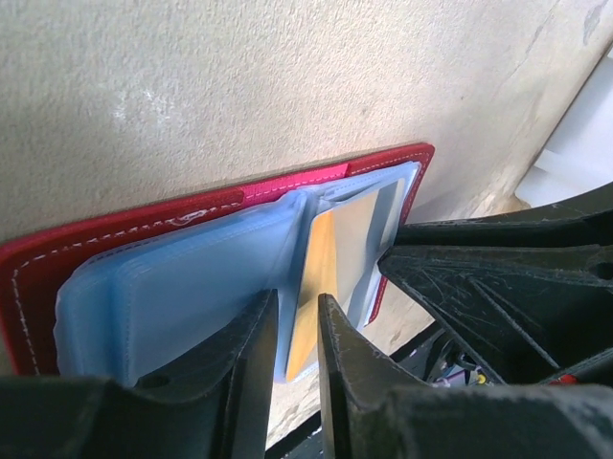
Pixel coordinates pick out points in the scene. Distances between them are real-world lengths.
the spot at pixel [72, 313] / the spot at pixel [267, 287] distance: 2.4in.
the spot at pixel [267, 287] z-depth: 5.4in.
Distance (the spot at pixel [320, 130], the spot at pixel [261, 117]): 1.0in.
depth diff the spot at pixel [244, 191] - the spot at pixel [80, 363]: 0.9in.
